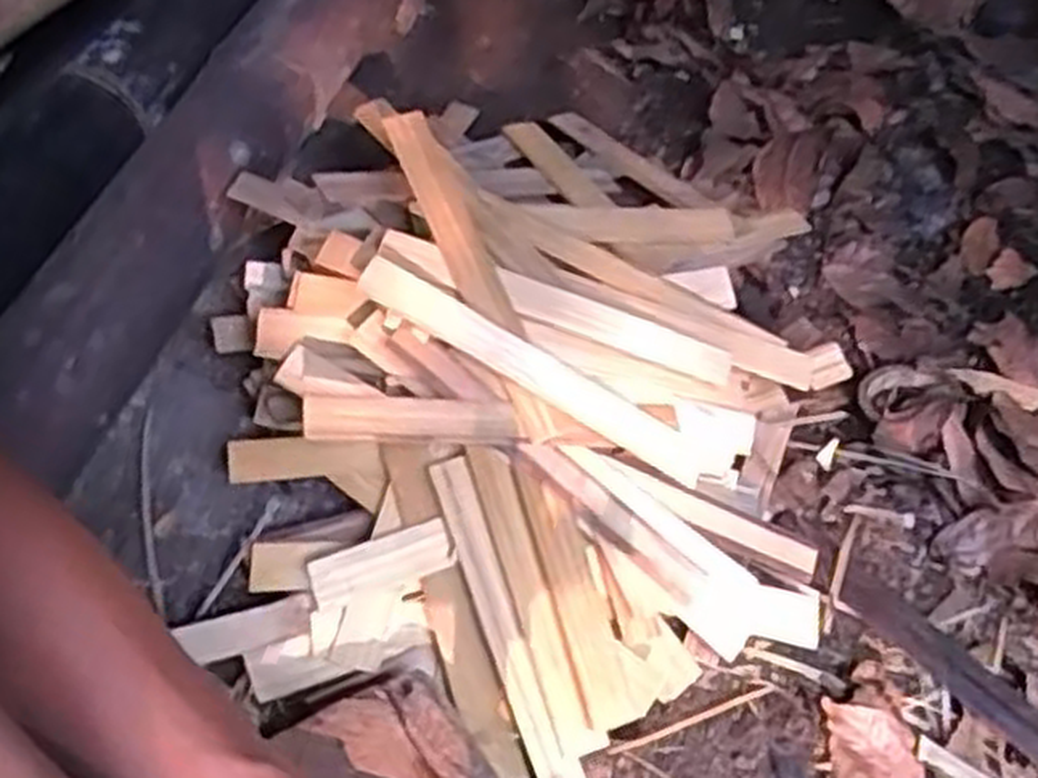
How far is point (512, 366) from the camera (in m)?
0.642
